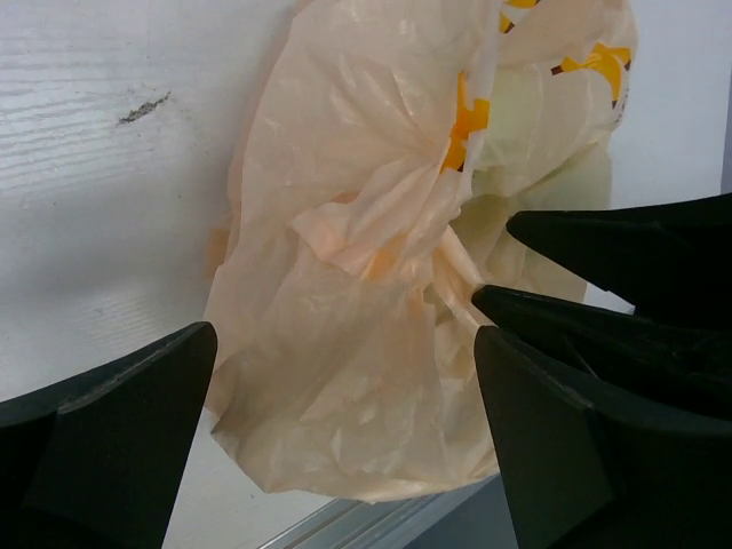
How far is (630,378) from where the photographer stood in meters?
0.153

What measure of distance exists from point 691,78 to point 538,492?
60.6cm

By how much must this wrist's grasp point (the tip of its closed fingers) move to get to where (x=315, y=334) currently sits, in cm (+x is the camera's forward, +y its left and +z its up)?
(2.4, 1.2, -0.4)

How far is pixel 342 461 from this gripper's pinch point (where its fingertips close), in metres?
0.056

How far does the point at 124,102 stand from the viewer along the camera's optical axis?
21.9cm

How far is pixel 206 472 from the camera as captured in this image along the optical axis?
0.275 meters

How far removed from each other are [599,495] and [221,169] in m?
0.235

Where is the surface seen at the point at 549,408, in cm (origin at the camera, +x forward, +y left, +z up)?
(9.1, -3.8, -2.6)

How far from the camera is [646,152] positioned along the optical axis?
0.478 meters

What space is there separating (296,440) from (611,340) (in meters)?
0.119

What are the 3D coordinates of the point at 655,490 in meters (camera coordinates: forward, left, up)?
(0.060, -0.040, -0.028)

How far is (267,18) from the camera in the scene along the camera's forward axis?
0.816 ft

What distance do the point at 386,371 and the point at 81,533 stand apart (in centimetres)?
11.3

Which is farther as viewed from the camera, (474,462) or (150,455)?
(474,462)

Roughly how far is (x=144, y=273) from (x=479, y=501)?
369 millimetres

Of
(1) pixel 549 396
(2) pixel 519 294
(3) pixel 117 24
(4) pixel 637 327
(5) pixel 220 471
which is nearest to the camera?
(1) pixel 549 396

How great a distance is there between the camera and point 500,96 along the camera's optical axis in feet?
0.801

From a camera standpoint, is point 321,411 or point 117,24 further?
point 117,24

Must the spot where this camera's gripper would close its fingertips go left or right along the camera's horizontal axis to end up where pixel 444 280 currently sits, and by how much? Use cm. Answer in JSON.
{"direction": "right", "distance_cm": 4.1}

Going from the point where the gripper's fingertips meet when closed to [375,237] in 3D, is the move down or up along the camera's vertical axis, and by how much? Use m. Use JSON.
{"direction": "up", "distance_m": 0.034}

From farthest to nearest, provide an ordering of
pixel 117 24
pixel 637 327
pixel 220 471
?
pixel 220 471, pixel 117 24, pixel 637 327

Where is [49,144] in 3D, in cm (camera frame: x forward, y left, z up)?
(20.6, 14.5, 6.4)

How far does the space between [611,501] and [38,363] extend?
0.248m

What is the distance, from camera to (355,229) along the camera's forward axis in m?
0.172

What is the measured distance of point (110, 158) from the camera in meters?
0.220

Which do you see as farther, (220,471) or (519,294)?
(220,471)

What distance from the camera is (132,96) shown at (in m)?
0.220
